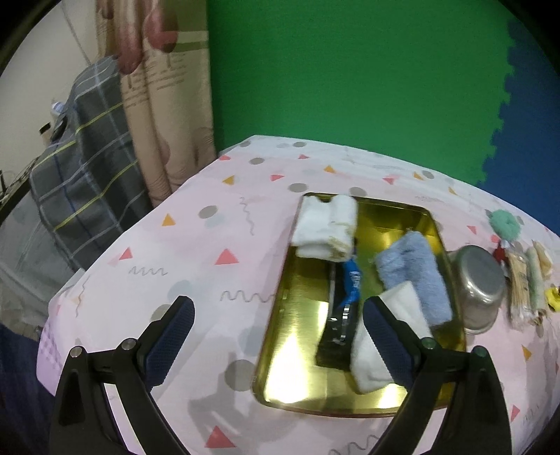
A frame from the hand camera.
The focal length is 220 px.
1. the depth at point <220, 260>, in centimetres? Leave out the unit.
25.9
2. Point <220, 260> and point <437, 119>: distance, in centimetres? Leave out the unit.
51.4
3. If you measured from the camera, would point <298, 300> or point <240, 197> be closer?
point <298, 300>
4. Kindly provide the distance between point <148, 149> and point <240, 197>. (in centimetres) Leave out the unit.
27.3
